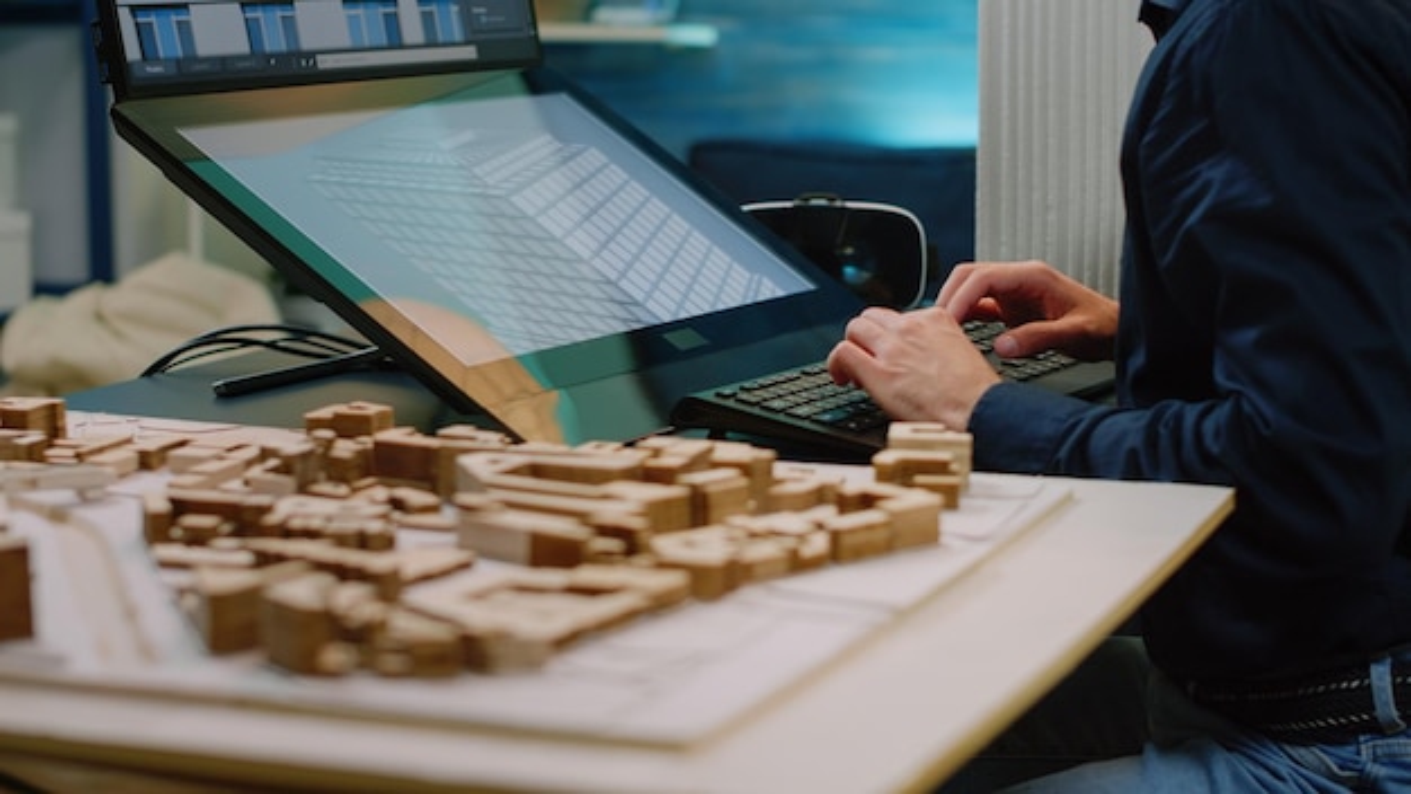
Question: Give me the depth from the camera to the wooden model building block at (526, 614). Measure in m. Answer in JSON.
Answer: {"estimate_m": 1.6}

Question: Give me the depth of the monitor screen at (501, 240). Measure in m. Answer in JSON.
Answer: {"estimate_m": 2.4}

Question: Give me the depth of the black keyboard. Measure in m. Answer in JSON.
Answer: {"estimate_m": 2.2}

